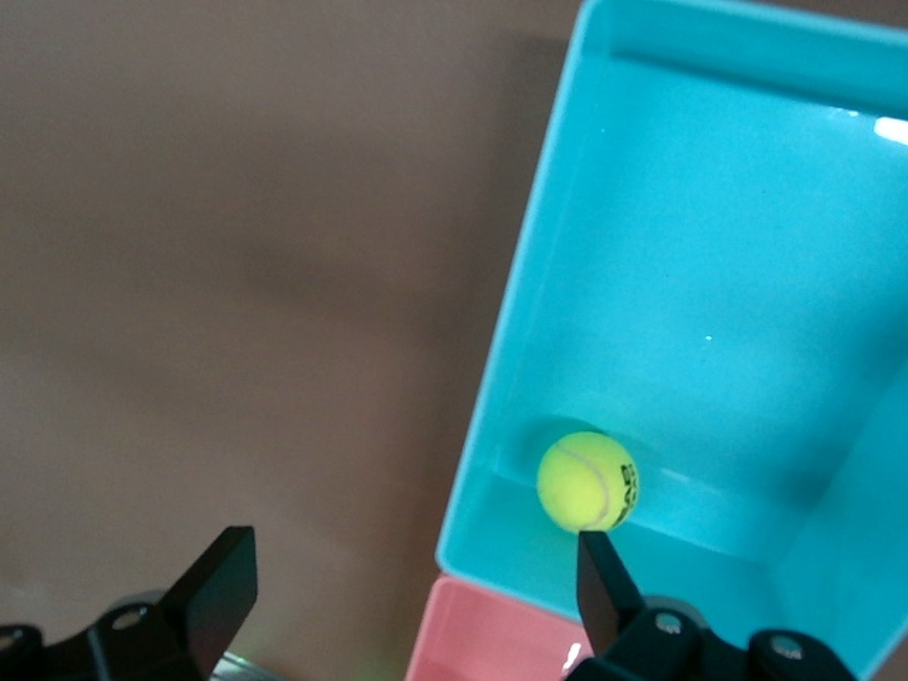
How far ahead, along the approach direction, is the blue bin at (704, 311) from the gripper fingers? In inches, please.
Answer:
6.8 in
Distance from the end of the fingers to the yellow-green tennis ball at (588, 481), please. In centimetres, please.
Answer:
19.3 cm
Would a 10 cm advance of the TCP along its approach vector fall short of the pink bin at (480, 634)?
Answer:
Yes
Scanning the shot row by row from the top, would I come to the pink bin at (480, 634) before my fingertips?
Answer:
No
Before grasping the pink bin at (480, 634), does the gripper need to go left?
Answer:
No
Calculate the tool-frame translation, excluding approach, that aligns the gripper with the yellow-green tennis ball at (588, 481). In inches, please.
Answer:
3.6 in to the right and 1.7 in down
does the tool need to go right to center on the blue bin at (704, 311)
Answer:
Yes
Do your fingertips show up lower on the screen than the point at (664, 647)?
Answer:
No
